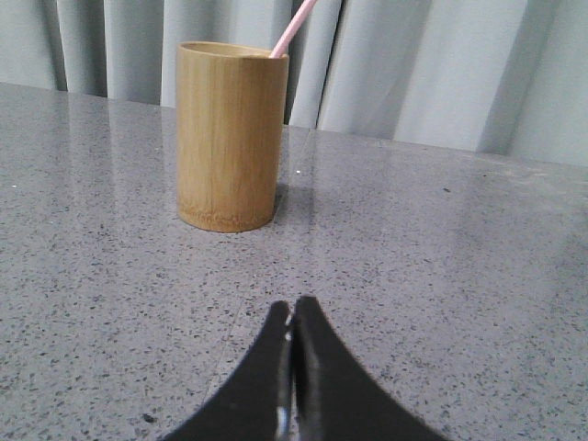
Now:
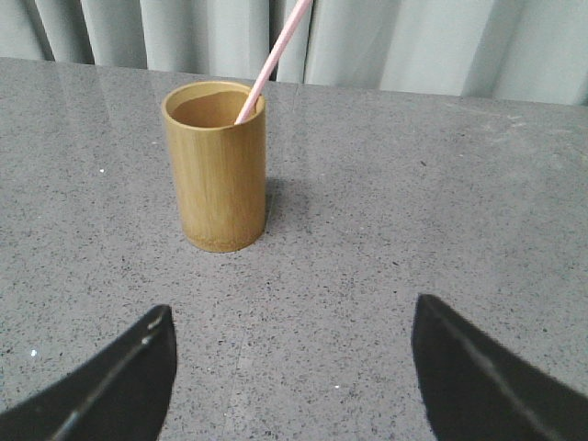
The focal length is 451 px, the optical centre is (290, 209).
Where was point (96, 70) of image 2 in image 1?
[108, 101]
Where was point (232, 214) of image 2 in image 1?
[240, 177]
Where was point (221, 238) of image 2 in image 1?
[223, 210]
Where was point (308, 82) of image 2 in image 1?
[320, 128]
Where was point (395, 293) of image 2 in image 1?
[430, 285]
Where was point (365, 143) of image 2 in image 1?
[382, 171]
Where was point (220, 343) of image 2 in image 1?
[209, 308]
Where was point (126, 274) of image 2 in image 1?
[102, 238]
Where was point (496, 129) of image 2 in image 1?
[518, 175]
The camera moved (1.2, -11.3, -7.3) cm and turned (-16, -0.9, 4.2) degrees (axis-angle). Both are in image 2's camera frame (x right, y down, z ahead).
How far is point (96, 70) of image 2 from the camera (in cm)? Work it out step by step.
Match in image 1: (108, 101)
Lens distortion: small
Without the rotation = (108, 101) rotated by (16, 0.9, -4.2) degrees = (83, -29)
Shift in y = -29 − 70 = -99 px
Pixels from centre = -29 − 209 = -238 px
Depth = (focal length × move down − pixels from centre × move ahead) ÷ shift = (451 × (-11.3) − (-238) × (-7.3)) ÷ (-99) = (-5096.3 − 1737.4) ÷ (-99) = -6833.7 ÷ (-99) = 69.0 cm
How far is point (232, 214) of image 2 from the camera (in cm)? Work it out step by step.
Match in image 1: (240, 177)
Lens distortion: small
Without the rotation = (240, 177) rotated by (16, 0.9, -4.2) degrees = (237, 48)
Shift in y = 48 − 214 = -166 px
Pixels from centre = 48 − 209 = -161 px
Depth = (focal length × move down − pixels from centre × move ahead) ÷ shift = (451 × (-11.3) − (-161) × (-7.3)) ÷ (-166) = (-5096.3 − 1175.3) ÷ (-166) = -6271.6 ÷ (-166) = 37.8 cm
